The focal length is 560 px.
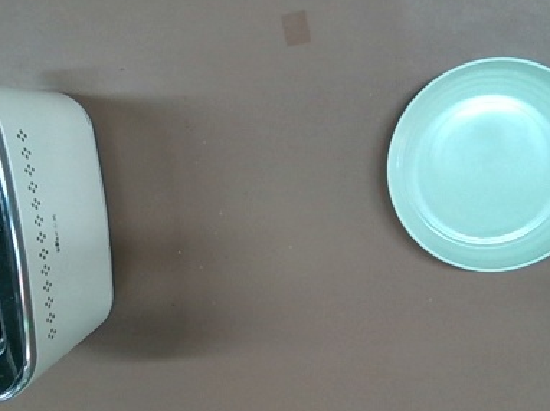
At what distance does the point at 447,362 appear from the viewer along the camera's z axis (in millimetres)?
569

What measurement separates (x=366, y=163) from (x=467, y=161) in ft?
0.315

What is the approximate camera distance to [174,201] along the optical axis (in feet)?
1.876

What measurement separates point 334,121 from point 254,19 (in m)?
0.125

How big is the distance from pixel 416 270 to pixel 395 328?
0.211 feet

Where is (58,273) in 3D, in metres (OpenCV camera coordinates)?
(-0.177, 0.056, 0.455)

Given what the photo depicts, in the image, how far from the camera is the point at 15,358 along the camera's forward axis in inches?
16.29

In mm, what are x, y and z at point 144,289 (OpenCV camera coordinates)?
(-137, 89, 587)

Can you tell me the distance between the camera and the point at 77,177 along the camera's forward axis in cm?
50.1

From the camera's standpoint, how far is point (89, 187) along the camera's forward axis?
527 mm

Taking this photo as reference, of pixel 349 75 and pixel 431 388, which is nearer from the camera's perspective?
pixel 349 75

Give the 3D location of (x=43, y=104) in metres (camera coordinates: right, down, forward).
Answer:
(-0.196, -0.086, 0.476)

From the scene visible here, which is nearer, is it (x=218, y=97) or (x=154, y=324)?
(x=218, y=97)

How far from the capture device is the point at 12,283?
405 millimetres

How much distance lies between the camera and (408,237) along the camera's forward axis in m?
0.555

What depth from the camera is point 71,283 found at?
477 millimetres

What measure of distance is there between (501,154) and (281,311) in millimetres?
267

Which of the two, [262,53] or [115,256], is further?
[115,256]

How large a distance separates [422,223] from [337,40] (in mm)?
194

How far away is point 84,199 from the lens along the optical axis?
51.4 cm

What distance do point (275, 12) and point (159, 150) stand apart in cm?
17.7
